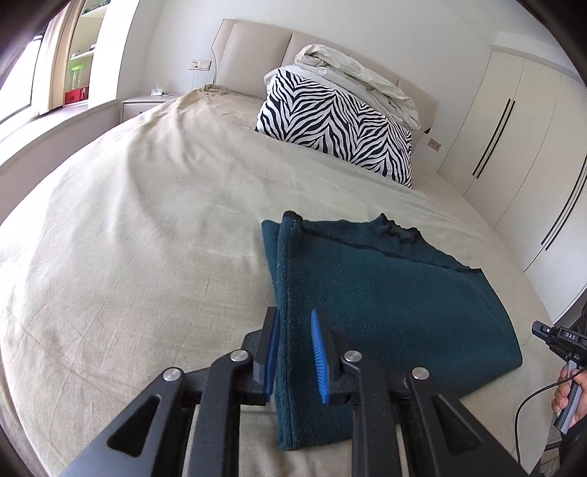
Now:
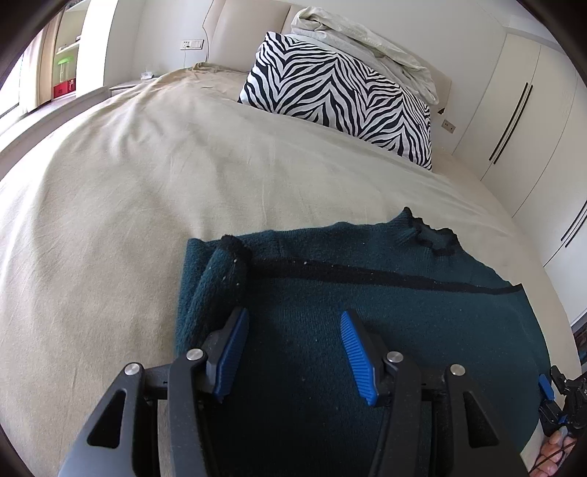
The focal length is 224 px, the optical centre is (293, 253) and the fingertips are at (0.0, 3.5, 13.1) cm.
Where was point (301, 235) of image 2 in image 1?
[320, 224]
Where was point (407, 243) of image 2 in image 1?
[382, 234]
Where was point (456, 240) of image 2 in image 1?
[420, 235]
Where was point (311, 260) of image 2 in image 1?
[327, 236]
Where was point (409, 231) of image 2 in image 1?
[383, 227]
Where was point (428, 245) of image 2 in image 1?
[396, 236]
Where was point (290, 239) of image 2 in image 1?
[315, 225]
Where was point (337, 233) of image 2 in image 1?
[340, 224]
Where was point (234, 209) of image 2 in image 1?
[280, 209]
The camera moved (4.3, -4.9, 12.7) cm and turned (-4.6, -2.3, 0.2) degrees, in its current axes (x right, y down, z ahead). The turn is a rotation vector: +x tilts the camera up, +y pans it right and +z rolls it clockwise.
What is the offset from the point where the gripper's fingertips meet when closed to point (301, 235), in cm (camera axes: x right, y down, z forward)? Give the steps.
Same point in image 1: (320, 224)
Lens distortion: small
Without the rotation = (320, 224) rotated by (4.6, 2.3, -0.2) degrees = (329, 205)
Shift in y = 205 - 235 = -30 px
Pixels from centre = 205 - 253 = -48 px
Depth = (focal length * move down - pixels from centre * move ahead) / shift = (224 * (-4.9) - (-48) * 12.7) / (-30) = (-1097.6 - (-609.6)) / (-30) = -488 / (-30) = 16.3 cm
Right of the camera = (x - centre x) * depth / focal length = (301 - 293) * 16.3 / 224 = 0.6 cm
Down from the camera = (y - centre y) * depth / focal length = (235 - 253) * 16.3 / 224 = -1.3 cm
Offset = (right, down, depth) - fingertips = (0.6, -1.3, 16.3) - (0.0, 3.5, 13.1) = (0.6, -4.8, 3.2) cm
Between the fingers? no
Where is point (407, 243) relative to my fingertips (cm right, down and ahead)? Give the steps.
Same point in image 1: (382, 234)
Lens distortion: too large to triangulate
Depth ~ 20.2 cm
Right of the camera ~ 11.3 cm
Down from the camera ~ -1.0 cm
Offset = (right, down, depth) - fingertips = (11.3, -1.0, 20.2) - (0.0, 3.5, 13.1) = (11.3, -4.5, 7.1) cm
Between the fingers? no
